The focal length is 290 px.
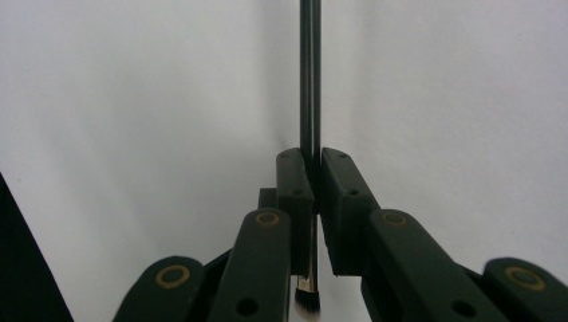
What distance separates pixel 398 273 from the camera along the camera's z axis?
0.055 metres

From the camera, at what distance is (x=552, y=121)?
13.5 centimetres

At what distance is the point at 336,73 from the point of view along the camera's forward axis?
14.0 centimetres

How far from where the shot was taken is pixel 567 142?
0.440ft

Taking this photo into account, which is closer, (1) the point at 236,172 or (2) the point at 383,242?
(2) the point at 383,242

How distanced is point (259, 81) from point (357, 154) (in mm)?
59

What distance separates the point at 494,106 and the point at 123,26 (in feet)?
0.609

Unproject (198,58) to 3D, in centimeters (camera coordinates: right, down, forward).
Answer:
(-4.2, -5.1, 14.4)

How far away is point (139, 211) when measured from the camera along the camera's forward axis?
5.65 inches

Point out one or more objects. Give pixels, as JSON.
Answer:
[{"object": "thin black brush", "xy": [308, 81]}]

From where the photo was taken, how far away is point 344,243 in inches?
2.97

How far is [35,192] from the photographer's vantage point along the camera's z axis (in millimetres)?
146

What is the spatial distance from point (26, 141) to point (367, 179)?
171 millimetres

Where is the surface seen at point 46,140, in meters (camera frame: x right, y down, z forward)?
(-0.120, -0.010, 0.146)

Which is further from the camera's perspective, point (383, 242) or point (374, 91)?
point (374, 91)

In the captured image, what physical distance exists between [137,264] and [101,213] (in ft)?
0.102

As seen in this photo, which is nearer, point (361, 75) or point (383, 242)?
point (383, 242)

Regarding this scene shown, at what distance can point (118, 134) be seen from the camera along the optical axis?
0.145 metres
